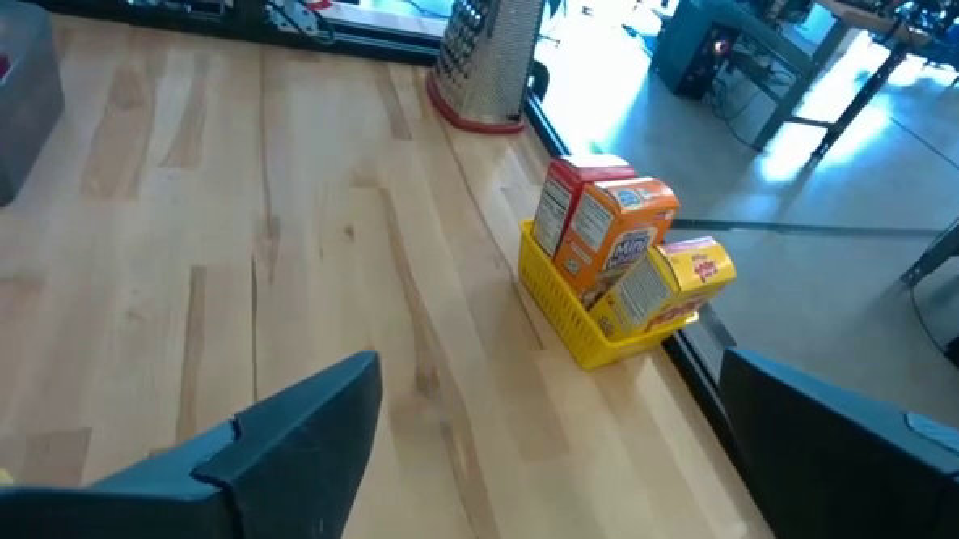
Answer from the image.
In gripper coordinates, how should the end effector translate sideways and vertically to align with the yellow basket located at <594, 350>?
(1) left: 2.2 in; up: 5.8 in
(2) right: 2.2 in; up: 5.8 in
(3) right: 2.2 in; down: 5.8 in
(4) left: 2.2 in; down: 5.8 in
3
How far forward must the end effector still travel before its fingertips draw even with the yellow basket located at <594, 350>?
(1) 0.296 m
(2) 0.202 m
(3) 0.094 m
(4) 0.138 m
1
